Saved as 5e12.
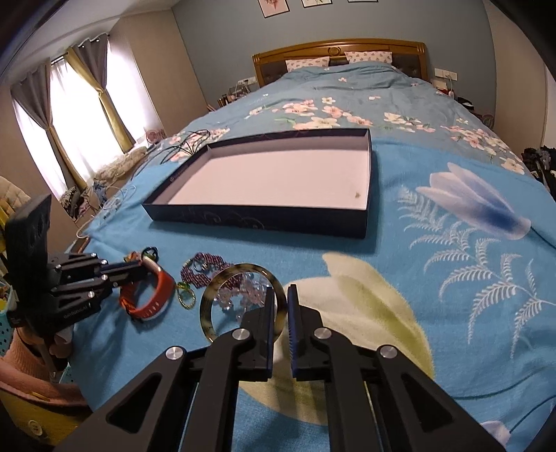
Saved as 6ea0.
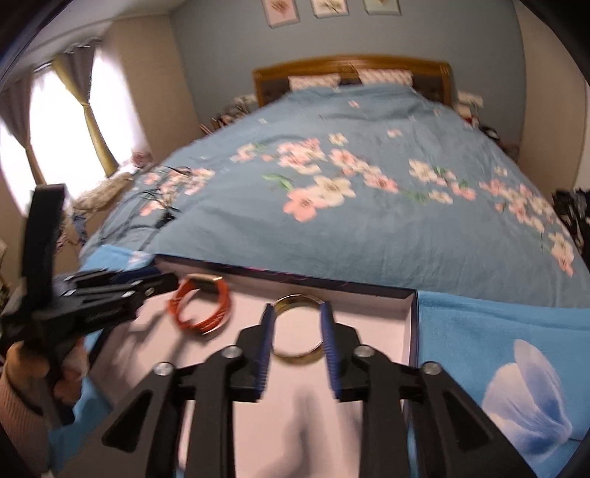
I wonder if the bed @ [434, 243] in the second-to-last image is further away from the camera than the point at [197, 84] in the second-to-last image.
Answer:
No.
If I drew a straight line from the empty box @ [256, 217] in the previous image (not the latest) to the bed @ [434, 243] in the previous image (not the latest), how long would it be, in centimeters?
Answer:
16.3 cm.
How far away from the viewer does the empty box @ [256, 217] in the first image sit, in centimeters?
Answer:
19.8 cm.
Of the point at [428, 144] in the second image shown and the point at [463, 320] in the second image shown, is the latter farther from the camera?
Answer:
No.
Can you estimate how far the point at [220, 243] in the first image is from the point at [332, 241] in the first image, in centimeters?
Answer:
11.0 cm.
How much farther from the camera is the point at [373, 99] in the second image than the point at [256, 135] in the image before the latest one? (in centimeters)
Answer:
89.6 cm.
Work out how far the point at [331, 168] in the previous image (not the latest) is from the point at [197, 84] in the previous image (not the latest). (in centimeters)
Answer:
305.4 cm.
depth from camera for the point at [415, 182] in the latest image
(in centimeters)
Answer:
49.7 cm.
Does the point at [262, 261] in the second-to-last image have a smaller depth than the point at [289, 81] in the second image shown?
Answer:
Yes.
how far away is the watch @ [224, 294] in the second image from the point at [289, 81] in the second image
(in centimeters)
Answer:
210.3 cm.
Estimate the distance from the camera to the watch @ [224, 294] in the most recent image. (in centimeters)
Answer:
20.7 cm.
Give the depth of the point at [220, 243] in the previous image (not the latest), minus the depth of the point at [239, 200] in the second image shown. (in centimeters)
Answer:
-24.2 cm.
